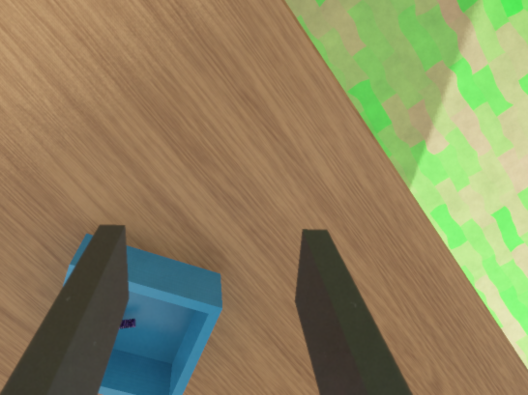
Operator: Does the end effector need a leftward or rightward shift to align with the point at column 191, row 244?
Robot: Left.
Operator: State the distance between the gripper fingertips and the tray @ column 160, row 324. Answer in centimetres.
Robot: 20.2 centimetres.
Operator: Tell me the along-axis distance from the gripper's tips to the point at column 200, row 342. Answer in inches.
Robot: 4.2 inches.
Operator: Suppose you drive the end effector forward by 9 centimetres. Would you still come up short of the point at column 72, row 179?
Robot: Yes.
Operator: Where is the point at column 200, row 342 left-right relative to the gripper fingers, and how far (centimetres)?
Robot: Left by 1.1 centimetres.
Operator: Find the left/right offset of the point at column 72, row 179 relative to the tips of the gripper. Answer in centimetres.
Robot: Left by 9.0 centimetres.
